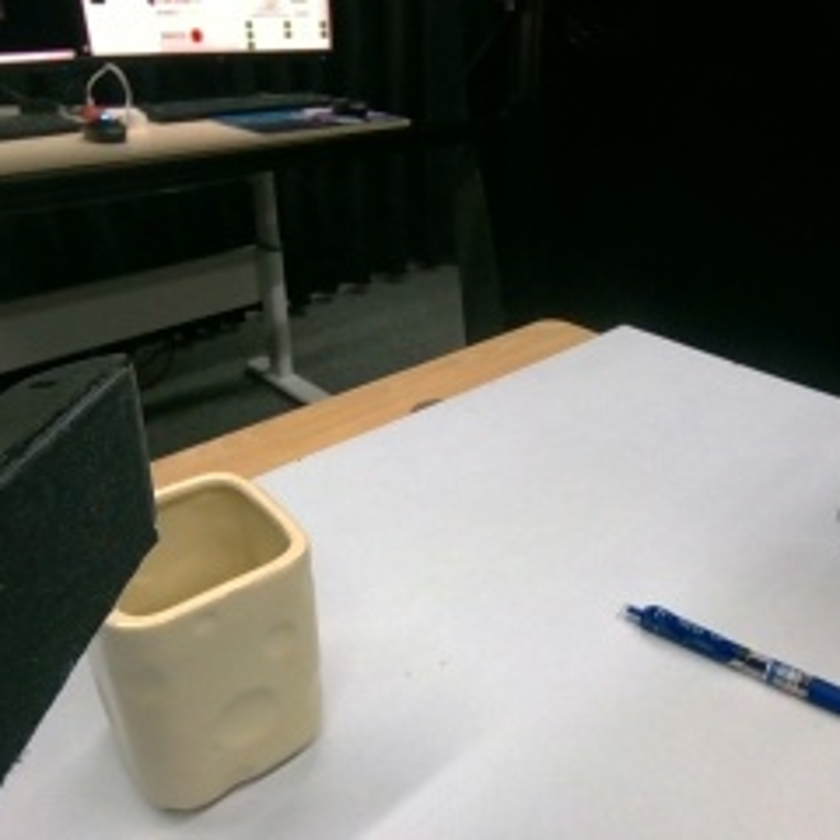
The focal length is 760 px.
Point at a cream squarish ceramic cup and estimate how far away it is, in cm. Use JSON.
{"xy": [204, 656], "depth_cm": 27.3}
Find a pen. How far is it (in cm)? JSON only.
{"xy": [659, 621], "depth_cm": 39.9}
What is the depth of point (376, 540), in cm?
47.2
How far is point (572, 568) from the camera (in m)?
0.45
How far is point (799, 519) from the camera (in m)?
0.49
